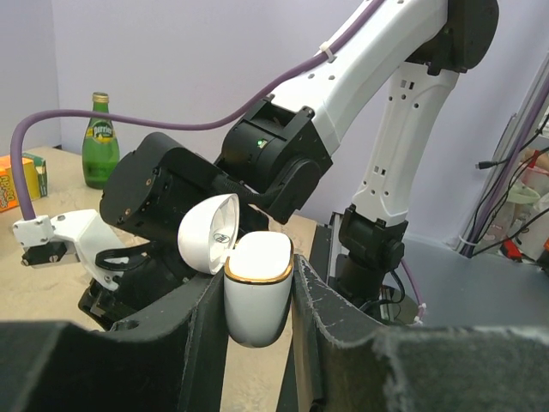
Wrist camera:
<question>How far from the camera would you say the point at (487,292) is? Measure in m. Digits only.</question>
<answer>0.618</answer>
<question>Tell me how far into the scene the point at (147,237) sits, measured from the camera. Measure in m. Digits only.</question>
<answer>0.222</answer>
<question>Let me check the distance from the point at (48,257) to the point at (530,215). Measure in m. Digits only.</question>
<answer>0.902</answer>
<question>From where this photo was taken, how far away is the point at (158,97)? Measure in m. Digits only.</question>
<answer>0.771</answer>
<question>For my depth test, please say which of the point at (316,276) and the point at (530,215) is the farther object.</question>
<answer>point at (530,215)</answer>
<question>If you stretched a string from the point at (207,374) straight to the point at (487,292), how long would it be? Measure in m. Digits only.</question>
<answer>0.680</answer>
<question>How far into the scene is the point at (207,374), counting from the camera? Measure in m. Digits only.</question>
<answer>0.085</answer>
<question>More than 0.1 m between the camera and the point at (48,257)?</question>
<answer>Yes</answer>
